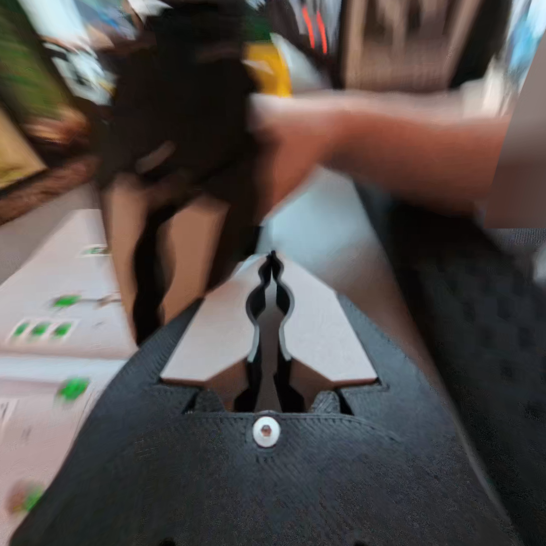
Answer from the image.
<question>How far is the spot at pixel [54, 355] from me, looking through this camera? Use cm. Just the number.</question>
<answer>18.6</answer>
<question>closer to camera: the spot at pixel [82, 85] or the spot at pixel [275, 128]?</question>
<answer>spot at pixel [275, 128]</answer>
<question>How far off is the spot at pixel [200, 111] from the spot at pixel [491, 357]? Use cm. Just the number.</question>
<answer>20.9</answer>
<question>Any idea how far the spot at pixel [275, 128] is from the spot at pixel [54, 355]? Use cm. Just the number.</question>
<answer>24.0</answer>
